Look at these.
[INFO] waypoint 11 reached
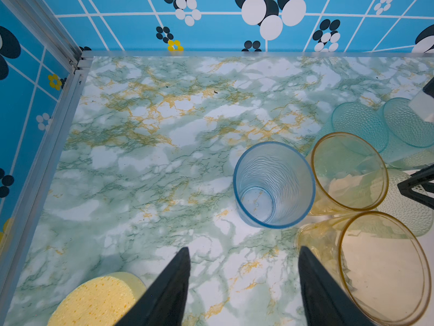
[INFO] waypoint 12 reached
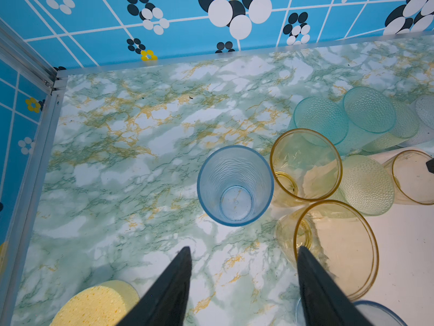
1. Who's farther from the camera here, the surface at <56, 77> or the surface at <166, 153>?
The surface at <56, 77>.
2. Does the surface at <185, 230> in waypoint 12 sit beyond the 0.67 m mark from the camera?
No.
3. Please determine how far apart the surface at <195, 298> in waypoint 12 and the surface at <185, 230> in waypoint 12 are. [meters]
0.092 m.
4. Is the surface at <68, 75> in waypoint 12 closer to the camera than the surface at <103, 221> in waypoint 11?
No.
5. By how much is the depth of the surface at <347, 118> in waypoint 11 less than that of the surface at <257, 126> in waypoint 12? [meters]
0.146 m.
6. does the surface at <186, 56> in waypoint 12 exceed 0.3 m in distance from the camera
Yes.
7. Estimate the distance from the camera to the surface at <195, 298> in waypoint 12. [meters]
0.291 m.
